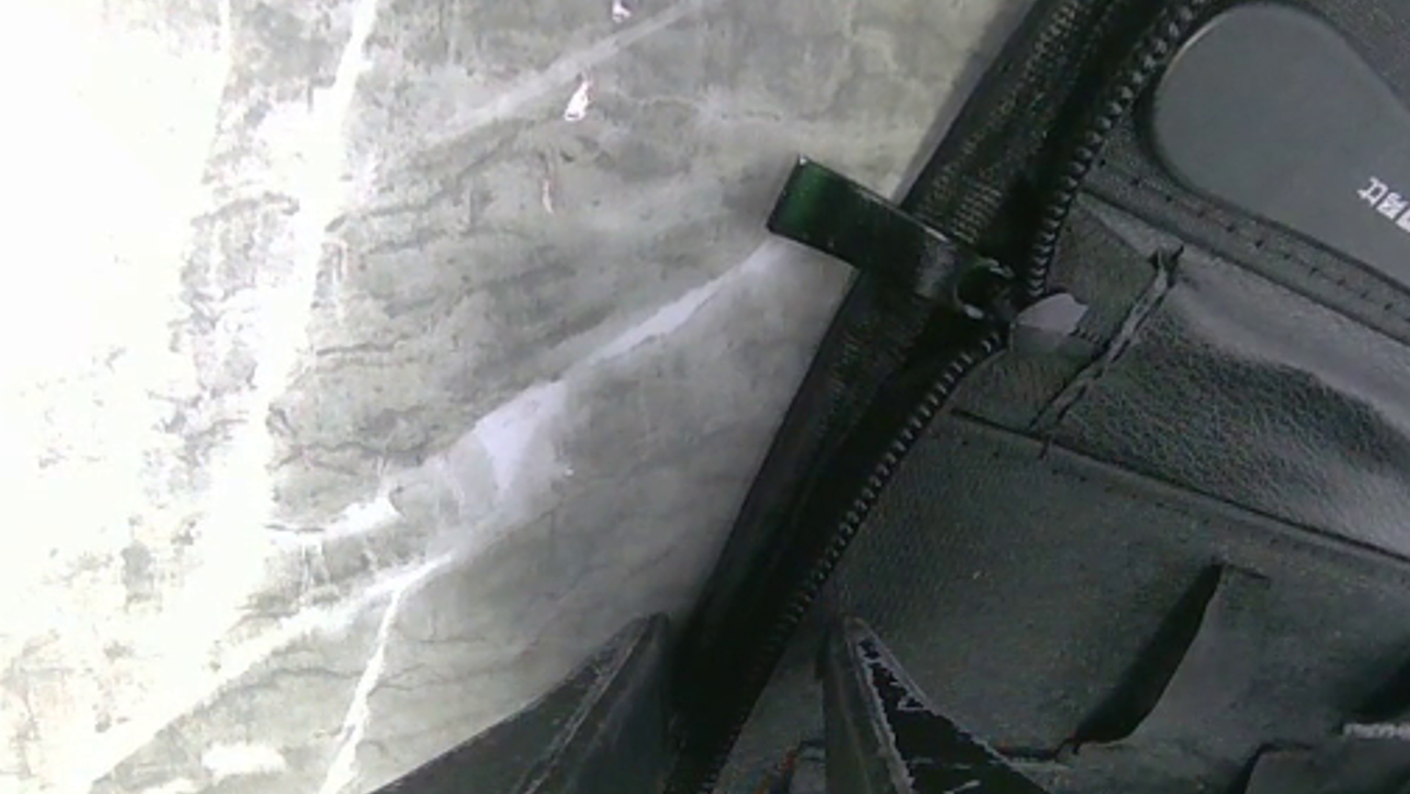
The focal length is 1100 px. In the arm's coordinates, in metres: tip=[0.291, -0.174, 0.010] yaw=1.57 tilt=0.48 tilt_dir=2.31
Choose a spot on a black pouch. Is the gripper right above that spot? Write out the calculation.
Black pouch: at (1229, 431)
Spot straight below the gripper: (738, 637)
Gap right in the image ≈ 0.073 m
Gap up in the image ≈ 0.021 m
Image right, in the arm's axes = (cos(yaw), sin(yaw)) = (cos(1.57), sin(1.57)) = (0.001, 1.000)
Image up, in the arm's axes = (-sin(yaw), cos(yaw)) = (-1.000, 0.001)
Move = gap right · image right + gap up · image up = 0.073 · (0.001, 1.000) + 0.021 · (-1.000, 0.001) = (-0.021, 0.073) m
Goal = tip + move = (0.291, -0.174) + (-0.021, 0.073) = (0.270, -0.101) m
Length of the move = √((-0.021)² + 0.073²) = 0.076 m
Lined up (within 0.02 m)? 0.076 ≥ 0.02, so no
